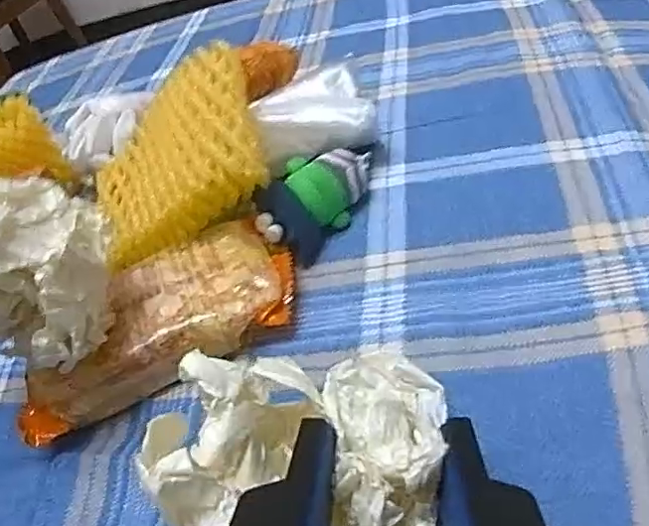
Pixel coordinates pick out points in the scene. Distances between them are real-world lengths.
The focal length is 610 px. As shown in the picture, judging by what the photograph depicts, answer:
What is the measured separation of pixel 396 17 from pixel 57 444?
285mm

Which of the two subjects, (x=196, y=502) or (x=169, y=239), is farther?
(x=169, y=239)

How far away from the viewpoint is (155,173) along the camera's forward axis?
0.680 feet

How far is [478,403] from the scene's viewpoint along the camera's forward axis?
149 millimetres

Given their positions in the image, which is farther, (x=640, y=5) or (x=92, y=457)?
(x=640, y=5)

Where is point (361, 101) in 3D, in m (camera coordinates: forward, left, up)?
(0.224, -0.013, 0.061)

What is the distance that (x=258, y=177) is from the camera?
191 millimetres

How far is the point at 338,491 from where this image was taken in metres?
0.112

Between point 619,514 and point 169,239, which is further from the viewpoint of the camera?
point 169,239

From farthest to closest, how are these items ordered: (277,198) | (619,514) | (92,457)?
(277,198) > (92,457) > (619,514)

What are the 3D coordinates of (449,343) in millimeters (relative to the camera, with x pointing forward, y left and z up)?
(165, -34, -22)

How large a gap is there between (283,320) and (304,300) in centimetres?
1.5

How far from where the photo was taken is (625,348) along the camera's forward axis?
14.5 cm

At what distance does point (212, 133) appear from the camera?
194 mm

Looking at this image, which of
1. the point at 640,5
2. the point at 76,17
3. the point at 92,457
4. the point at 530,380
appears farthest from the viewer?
the point at 76,17

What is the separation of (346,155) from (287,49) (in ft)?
0.214

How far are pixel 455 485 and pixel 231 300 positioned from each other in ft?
0.331

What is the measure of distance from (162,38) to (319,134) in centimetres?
26.7

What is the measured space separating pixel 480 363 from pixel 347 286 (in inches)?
2.07

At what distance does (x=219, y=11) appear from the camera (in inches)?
17.00

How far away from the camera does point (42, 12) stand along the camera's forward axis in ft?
7.229

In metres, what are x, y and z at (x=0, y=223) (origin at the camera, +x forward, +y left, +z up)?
(0.141, 0.083, 0.010)

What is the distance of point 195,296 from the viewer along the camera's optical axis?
0.597ft
